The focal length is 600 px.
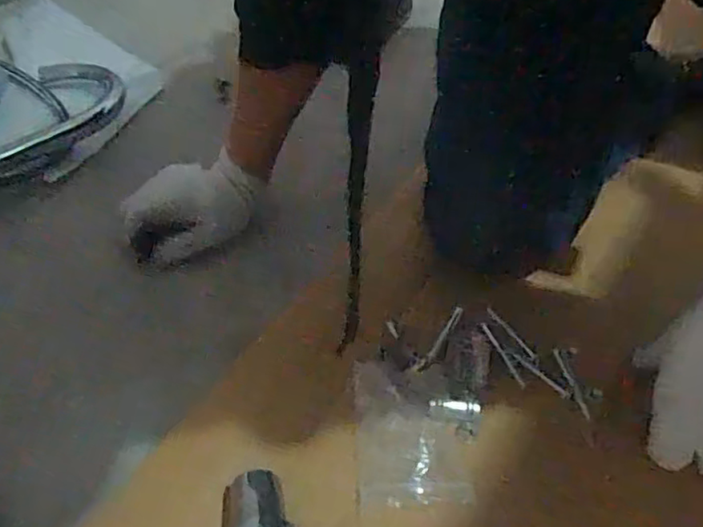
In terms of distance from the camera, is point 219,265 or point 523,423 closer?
point 523,423

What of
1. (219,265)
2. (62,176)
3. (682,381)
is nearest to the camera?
(682,381)

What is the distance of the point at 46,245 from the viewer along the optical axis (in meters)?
0.541

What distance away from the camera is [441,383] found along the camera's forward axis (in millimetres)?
416

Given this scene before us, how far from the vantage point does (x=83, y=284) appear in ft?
1.828

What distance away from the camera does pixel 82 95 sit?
2.035 ft

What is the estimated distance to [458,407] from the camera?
40.6cm

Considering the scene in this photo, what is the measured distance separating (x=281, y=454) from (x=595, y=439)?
0.685 feet

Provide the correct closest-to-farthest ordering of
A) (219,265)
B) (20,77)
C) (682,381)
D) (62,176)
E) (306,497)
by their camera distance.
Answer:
(306,497), (682,381), (219,265), (62,176), (20,77)

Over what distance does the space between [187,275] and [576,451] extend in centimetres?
31.8

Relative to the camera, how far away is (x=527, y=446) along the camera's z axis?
40.8 cm

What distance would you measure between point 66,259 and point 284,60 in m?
0.276

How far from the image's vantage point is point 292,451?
14.98 inches

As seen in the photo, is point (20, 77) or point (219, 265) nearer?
point (219, 265)

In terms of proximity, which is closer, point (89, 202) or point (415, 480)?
point (415, 480)

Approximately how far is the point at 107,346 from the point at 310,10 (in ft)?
1.144

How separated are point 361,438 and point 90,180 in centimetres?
38.8

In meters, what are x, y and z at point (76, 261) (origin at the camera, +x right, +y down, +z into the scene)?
(-0.264, -0.003, 0.557)

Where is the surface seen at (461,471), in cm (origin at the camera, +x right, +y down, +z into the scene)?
(6.8, 13.1, 38.0)

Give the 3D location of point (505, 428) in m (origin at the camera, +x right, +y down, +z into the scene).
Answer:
(0.103, 0.112, 0.413)

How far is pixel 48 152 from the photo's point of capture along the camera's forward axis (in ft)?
1.863

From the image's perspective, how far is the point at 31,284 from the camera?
524 mm

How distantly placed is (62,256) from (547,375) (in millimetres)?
433
